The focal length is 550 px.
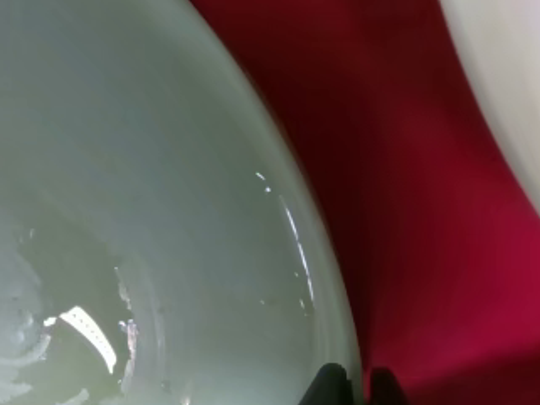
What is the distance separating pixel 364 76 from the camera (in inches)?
3.57

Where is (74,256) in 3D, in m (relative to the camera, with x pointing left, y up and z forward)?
(0.041, -0.012, 0.125)

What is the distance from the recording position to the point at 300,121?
96mm

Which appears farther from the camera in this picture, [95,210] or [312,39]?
[95,210]

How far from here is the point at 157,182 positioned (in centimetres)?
11.0

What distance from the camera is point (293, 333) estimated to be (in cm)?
10.8

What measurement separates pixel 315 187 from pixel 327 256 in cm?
1.3

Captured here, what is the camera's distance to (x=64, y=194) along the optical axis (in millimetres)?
121

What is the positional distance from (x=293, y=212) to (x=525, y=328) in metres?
0.047

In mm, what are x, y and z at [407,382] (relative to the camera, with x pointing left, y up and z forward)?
(-27, -35, 104)

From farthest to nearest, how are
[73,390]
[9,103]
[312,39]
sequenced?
[73,390] > [9,103] > [312,39]

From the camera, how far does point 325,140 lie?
96mm

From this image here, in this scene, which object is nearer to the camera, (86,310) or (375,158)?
(375,158)

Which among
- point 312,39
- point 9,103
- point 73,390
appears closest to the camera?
point 312,39

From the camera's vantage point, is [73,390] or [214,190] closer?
[214,190]

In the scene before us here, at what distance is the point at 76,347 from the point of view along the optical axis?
134mm

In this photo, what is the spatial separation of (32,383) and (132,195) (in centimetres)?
6.3

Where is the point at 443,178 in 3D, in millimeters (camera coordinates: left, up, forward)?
(-30, 4, 92)

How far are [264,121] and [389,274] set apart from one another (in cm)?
3.6

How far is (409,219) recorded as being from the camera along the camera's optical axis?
96 millimetres

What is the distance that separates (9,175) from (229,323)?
0.057m

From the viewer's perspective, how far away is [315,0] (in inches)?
3.52

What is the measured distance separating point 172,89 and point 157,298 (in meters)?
0.045
